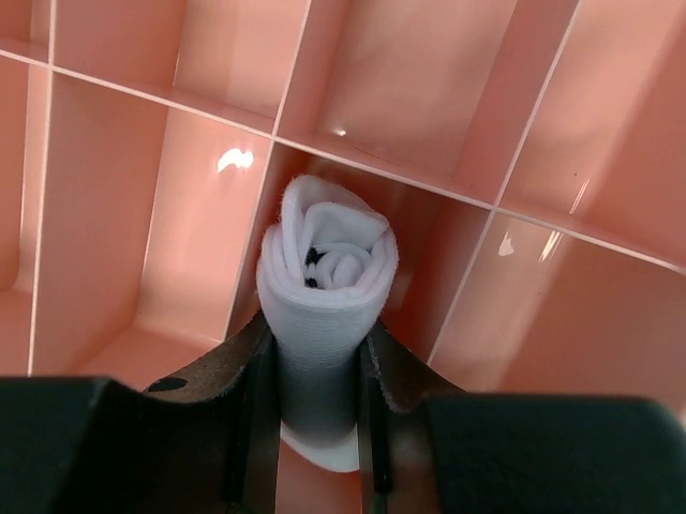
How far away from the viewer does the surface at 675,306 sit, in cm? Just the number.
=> 11.5
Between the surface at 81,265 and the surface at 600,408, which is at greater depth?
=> surface at 81,265
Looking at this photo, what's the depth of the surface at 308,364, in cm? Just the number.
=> 10.7
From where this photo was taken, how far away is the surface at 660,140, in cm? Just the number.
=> 13.7
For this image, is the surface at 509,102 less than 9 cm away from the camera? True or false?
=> False
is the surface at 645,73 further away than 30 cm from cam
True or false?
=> False
